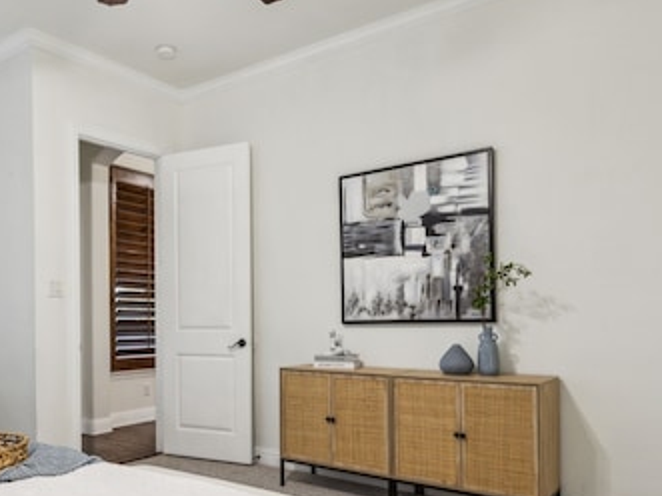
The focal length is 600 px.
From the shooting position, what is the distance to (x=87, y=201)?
5583 mm

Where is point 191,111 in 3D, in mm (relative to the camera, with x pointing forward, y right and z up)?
(4843, -1137, 1078)

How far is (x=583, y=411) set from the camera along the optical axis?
3.20 m

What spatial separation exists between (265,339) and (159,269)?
42.1 inches

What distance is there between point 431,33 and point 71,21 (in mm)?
2160

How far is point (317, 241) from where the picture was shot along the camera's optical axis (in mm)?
4130

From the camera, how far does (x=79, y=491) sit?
1543mm

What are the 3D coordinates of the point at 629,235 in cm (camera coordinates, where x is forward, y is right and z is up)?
(318, 141, 4)

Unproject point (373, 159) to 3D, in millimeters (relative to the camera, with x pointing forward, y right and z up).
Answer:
(3965, 239, 544)

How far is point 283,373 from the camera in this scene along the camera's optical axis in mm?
3700

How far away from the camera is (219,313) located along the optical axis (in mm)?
4325

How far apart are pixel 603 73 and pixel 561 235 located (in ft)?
2.66

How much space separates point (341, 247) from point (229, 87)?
1.60 meters

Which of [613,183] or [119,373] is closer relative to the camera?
[613,183]

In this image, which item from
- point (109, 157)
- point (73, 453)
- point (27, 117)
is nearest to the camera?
point (73, 453)

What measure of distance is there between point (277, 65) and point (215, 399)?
2426mm

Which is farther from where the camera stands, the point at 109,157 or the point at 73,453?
the point at 109,157

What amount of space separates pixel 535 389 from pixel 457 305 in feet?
2.41

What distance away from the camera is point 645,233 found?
3143mm

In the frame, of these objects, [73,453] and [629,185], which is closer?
[73,453]

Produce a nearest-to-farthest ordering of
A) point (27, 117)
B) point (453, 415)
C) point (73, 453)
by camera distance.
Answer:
point (73, 453) → point (453, 415) → point (27, 117)

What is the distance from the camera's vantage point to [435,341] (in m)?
3.63

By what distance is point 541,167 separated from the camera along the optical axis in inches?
135
